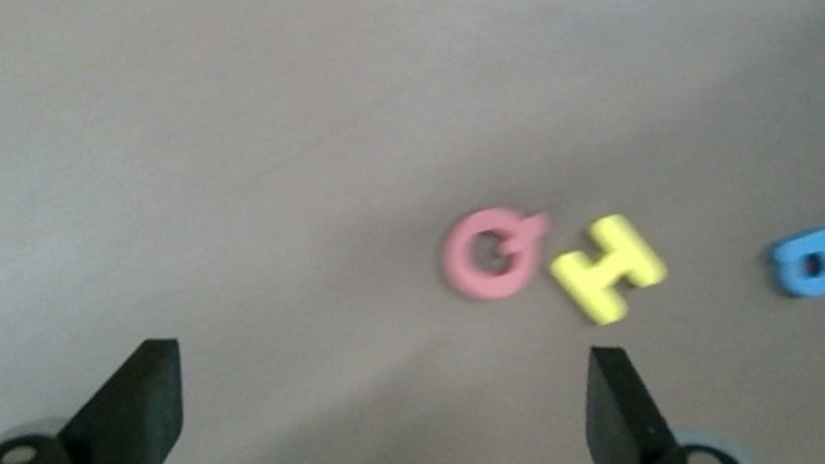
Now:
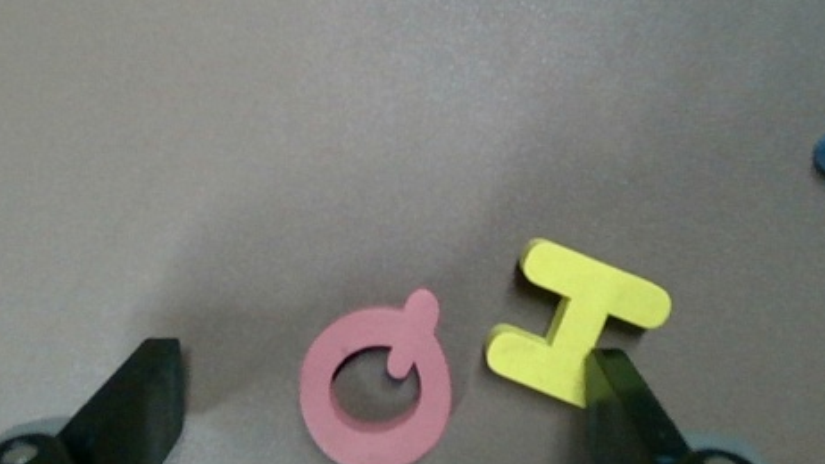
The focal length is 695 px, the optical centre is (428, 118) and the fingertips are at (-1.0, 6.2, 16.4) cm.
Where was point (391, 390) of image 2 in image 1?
[495, 259]
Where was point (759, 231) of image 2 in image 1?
[719, 271]
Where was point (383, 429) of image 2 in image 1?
[484, 277]
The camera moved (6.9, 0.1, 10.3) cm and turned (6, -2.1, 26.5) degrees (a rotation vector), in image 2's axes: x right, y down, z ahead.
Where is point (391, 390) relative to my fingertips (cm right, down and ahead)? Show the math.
Same point in image 1: (495, 259)
Lens distortion: small
Corrected for the turn = (495, 259) rotated by (-6, 2.1, -26.5) degrees = (596, 283)
Parallax in x = 596 - 391 = 205 px
Pixels from centre = 596 - 428 = 168 px
Depth = (focal length × move right - pixels from centre × move ahead) / parallax = (695 × 6.9 - 168 × 10.3) / 205 = (4795.5 - 1730.4) / 205 = 3065.1 / 205 = 15.0 cm
Right of the camera = (x - centre x) × depth / focal length = (391 - 428) × 15.0 / 695 = -0.8 cm
Down from the camera = (y - centre y) × depth / focal length = (390 - 118) × 15.0 / 695 = 5.9 cm
Offset = (right, down, depth) - fingertips = (-0.8, 5.9, 15.0) - (-1.0, 6.2, 16.4) = (0.2, -0.3, -1.4) cm
Would the fingertips close on that exact spot? yes
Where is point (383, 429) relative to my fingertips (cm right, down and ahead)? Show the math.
Same point in image 1: (484, 277)
Lens distortion: small
Corrected for the turn = (484, 277) rotated by (-6, 2.1, -26.5) degrees = (595, 305)
Parallax in x = 595 - 383 = 212 px
Pixels from centre = 595 - 428 = 167 px
Depth = (focal length × move right - pixels from centre × move ahead) / parallax = (695 × 6.9 - 167 × 10.3) / 212 = (4795.5 - 1720.1) / 212 = 3075.4 / 212 = 14.5 cm
Right of the camera = (x - centre x) × depth / focal length = (383 - 428) × 14.5 / 695 = -0.9 cm
Down from the camera = (y - centre y) × depth / focal length = (429 - 118) × 14.5 / 695 = 6.5 cm
Offset = (right, down, depth) - fingertips = (-0.9, 6.5, 14.5) - (-1.0, 6.2, 16.4) = (0.1, 0.3, -1.9) cm
Would the fingertips close on that exact spot? yes
